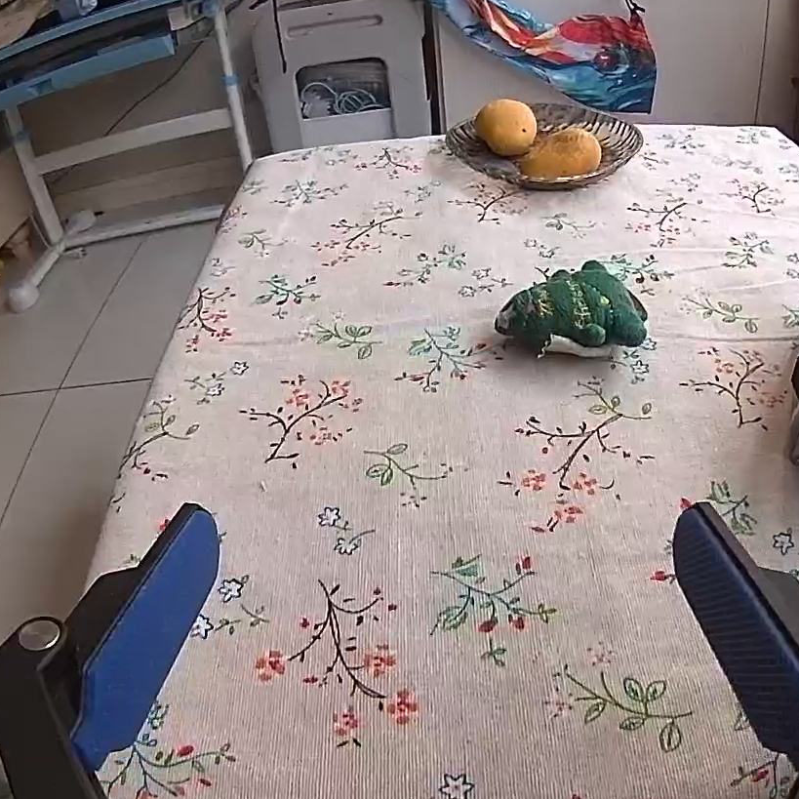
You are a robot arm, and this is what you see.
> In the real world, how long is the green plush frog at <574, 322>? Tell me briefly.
I'd say 2.7 inches.
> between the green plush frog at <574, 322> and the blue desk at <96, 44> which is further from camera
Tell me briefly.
The more distant is the blue desk.
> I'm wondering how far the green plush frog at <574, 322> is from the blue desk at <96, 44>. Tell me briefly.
About 41.5 inches, straight-line.
